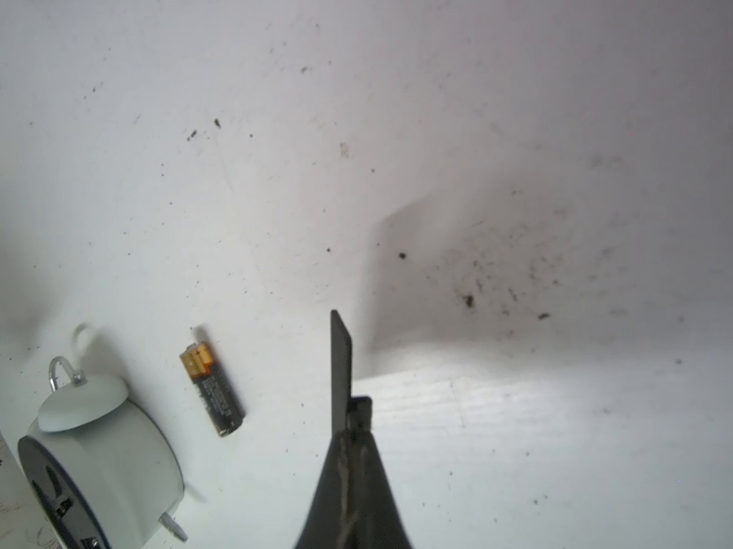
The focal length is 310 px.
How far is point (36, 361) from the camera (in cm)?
33.0
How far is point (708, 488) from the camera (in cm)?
8.4
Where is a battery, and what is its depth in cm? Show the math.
Position in the image: (198, 359)
Opposite edges: (192, 344), (234, 429)
Span in the image = √((234 − 192)² + (429 − 344)²) = 95 px
Physical span ≈ 4.9 cm
Distance = focal length × physical span / span in the image = 310 × 4.9 / 95 = 16.0 cm
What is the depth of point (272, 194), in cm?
12.5
